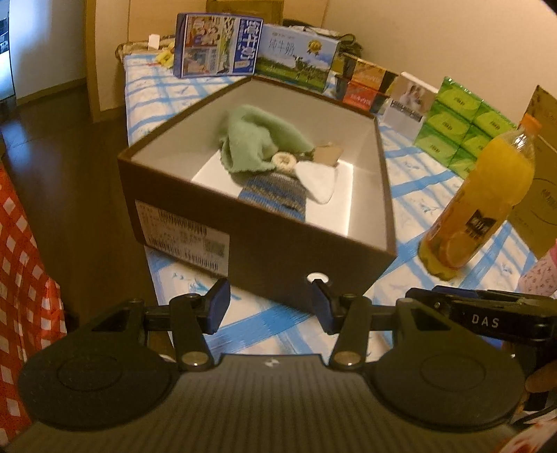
Q1. what depth is the spot at (x=153, y=254) at
(Unit: centimetres) No need to be exact.
A1. 28 cm

Q2. is the spot at (x=151, y=95) nearer to camera compared to the spot at (x=115, y=50)
Reply YES or NO.
A2. YES

Q3. Compute the depth of the spot at (x=325, y=62) in camera coordinates. (Unit: centimetres) No need to be exact.
A3. 77 cm

Q4. Distance between the spot at (x=153, y=254) and the spot at (x=126, y=240) please
(Unit: centimetres) No need to be exact.
A4. 74 cm

Q5. Which is at less depth: the spot at (x=126, y=240) or the spot at (x=176, y=44)?
A5. the spot at (x=176, y=44)

Q6. Find the depth of the spot at (x=159, y=372). (Unit: centimetres) No need to be exact.
A6. 5 cm

